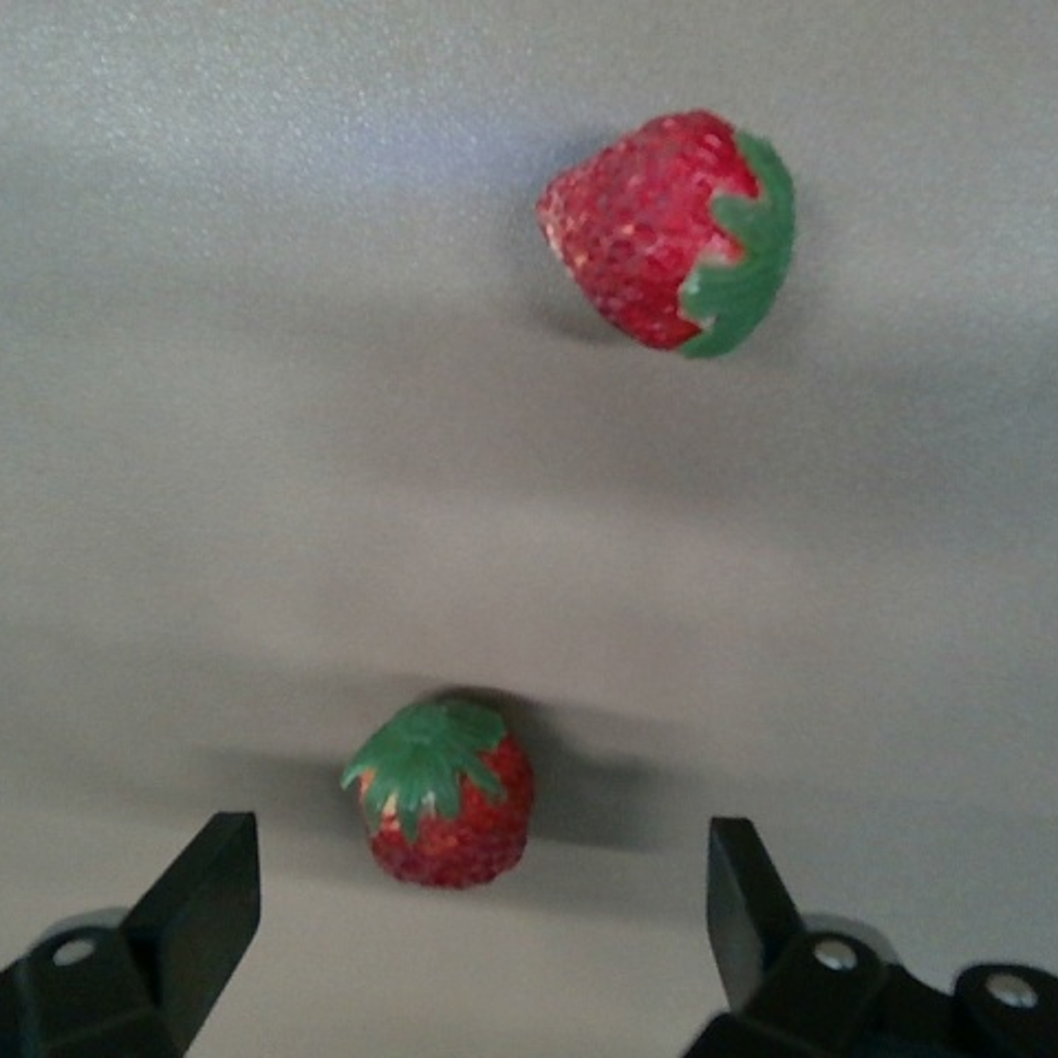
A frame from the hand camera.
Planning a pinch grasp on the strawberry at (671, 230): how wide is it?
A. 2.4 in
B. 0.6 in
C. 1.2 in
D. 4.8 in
C. 1.2 in
